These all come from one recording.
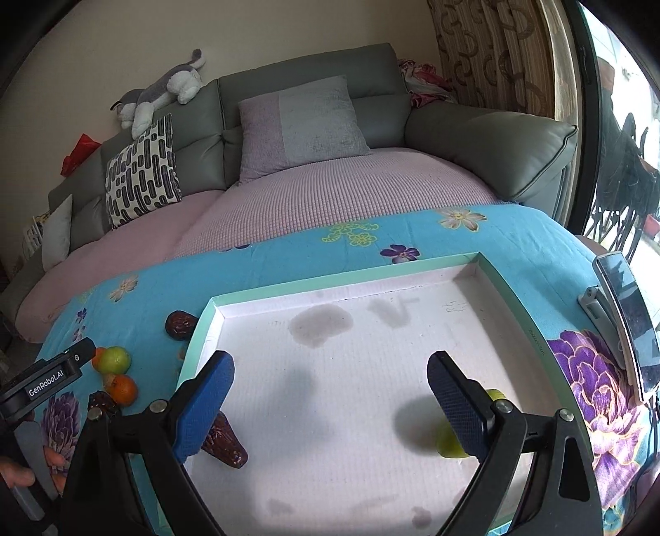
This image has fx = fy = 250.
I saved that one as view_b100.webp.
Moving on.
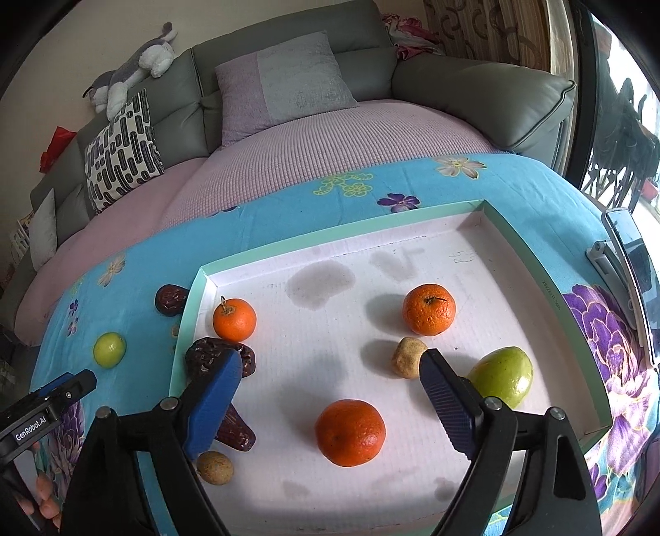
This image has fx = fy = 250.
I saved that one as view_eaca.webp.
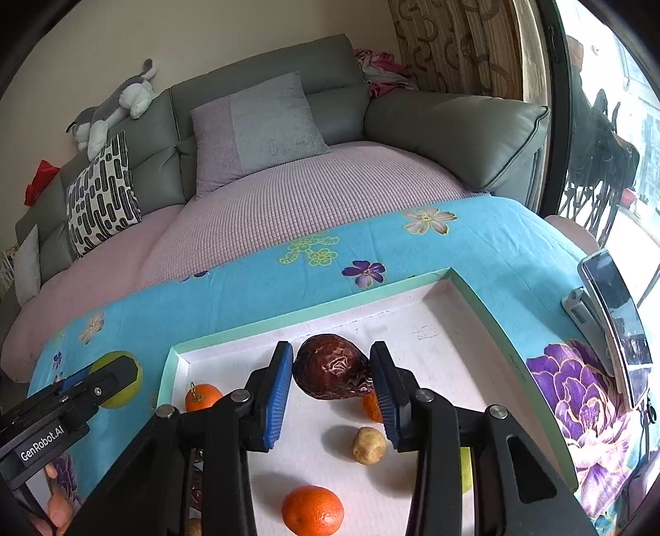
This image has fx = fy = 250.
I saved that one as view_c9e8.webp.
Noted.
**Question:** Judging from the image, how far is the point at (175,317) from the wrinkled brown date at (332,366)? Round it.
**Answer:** about 27 cm

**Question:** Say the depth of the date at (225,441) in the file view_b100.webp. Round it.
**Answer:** about 14 cm

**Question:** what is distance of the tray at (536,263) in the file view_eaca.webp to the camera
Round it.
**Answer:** about 15 cm

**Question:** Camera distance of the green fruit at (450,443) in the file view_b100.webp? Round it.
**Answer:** about 12 cm

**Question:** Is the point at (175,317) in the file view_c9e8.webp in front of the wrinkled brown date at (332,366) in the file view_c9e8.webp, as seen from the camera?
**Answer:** no

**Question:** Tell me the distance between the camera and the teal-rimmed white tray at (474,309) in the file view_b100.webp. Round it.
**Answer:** about 21 cm

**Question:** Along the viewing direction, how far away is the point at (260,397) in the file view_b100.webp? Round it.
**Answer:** about 19 cm

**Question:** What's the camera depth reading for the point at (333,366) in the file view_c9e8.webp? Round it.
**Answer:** about 12 cm

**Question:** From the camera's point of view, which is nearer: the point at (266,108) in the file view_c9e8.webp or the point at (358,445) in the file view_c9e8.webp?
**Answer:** the point at (358,445) in the file view_c9e8.webp

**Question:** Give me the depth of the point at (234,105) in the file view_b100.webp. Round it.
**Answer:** about 81 cm

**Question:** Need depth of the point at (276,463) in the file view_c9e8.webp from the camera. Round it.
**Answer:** about 15 cm

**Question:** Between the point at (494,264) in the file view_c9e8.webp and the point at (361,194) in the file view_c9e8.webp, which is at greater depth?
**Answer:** the point at (361,194) in the file view_c9e8.webp

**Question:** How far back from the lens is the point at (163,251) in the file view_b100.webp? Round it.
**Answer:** about 53 cm

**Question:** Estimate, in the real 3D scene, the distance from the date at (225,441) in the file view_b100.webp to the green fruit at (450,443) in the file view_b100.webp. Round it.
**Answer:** about 15 cm

